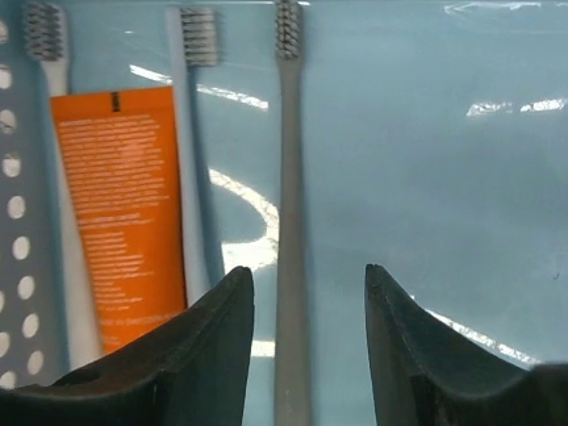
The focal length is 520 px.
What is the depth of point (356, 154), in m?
0.19
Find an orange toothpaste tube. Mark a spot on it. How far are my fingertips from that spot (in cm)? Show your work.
Where the fingertips would meet: at (308, 277), depth: about 14.9 cm
Orange toothpaste tube: at (116, 134), depth: about 18.3 cm
Ahead = object depth - fingertip depth = 18.3 - 14.9 = 3.4 cm
Right of the fingertips: about -7.0 cm
Down from the fingertips: about -4.6 cm
Straight-line distance = sqrt(ahead^2 + right^2 + down^2) = sqrt(3.4^2 + (-7.0)^2 + (-4.6)^2) = 9.0 cm
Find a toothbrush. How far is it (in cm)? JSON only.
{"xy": [293, 406], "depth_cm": 20.3}
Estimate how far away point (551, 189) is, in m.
0.19
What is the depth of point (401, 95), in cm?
18.6
